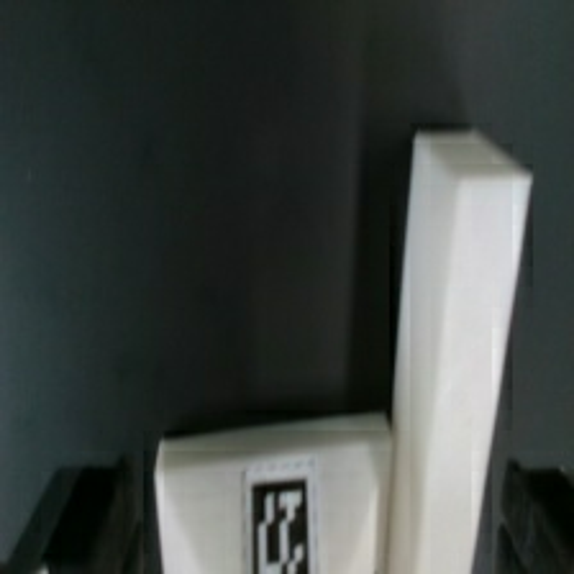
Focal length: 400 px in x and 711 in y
So is the point at (536, 96) further from the camera than 6 centimeters, would you say? Yes.
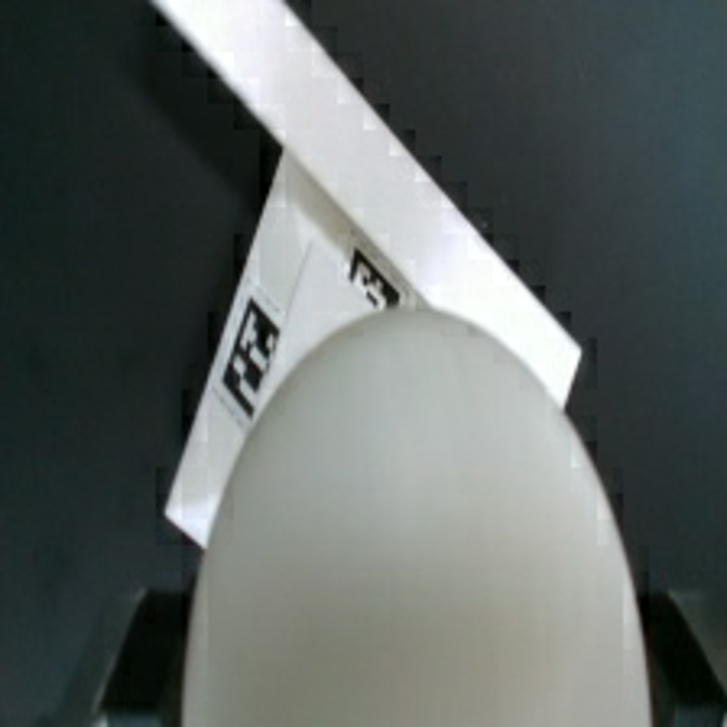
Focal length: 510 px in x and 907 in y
So is the point at (92, 131) further from the camera than 35 centimeters, would you say? No.
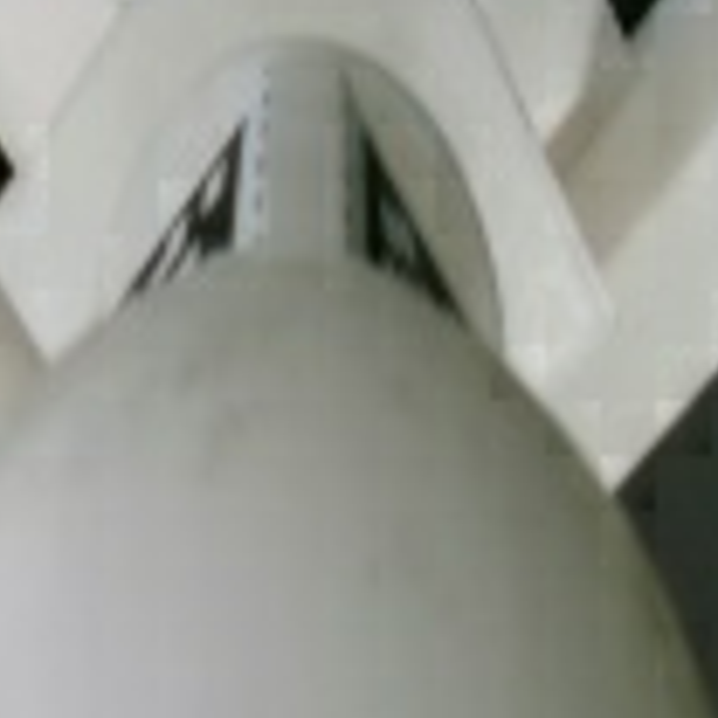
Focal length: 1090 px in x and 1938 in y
So is the point at (610, 680) further from the camera than 3 centimeters, would you say? Yes.
